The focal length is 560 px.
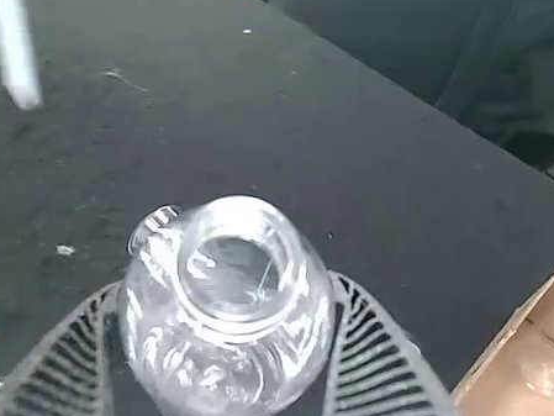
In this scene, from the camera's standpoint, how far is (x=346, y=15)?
74.8 centimetres

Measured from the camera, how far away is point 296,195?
400 mm

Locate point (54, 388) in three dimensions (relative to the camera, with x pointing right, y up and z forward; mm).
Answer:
(-37, -30, 93)

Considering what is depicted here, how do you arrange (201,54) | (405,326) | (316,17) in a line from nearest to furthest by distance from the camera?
(405,326), (201,54), (316,17)

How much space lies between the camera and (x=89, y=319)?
10.9 centimetres

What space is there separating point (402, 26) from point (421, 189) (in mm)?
374

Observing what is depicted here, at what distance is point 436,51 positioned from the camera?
735 millimetres

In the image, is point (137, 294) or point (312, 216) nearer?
point (137, 294)

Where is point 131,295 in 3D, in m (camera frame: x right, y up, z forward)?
(-0.030, -0.018, 0.115)

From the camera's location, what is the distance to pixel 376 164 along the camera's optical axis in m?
0.436

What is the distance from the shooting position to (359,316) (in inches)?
4.47

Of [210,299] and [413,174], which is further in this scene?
[413,174]

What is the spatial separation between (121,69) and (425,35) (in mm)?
437

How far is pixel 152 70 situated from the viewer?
44.6 centimetres

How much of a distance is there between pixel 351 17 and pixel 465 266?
45.8cm

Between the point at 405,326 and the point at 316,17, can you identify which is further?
the point at 316,17

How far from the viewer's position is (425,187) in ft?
1.418

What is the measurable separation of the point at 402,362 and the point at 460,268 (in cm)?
30.9

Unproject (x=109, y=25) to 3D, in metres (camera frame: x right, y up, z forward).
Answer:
(-0.144, 0.157, 0.471)

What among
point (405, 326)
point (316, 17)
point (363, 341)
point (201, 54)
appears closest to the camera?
point (363, 341)

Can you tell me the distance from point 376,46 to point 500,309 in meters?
0.469

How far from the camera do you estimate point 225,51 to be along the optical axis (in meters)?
0.479
